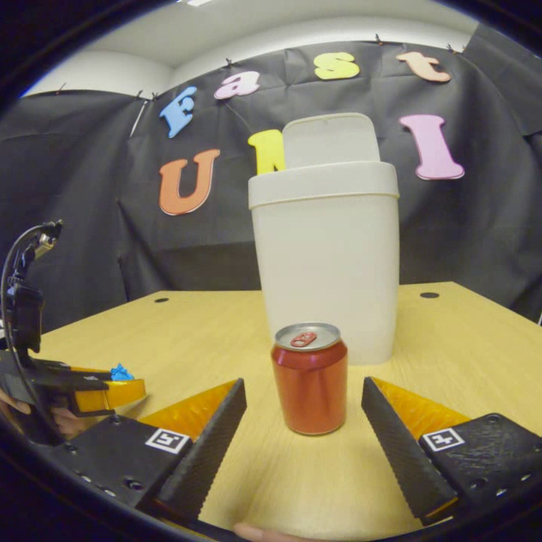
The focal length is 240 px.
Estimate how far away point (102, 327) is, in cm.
48.2
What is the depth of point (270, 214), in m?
0.293
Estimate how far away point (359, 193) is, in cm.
25.6
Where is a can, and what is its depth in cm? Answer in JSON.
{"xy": [310, 352], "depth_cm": 17.0}
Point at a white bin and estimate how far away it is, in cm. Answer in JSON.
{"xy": [323, 204], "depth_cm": 27.0}
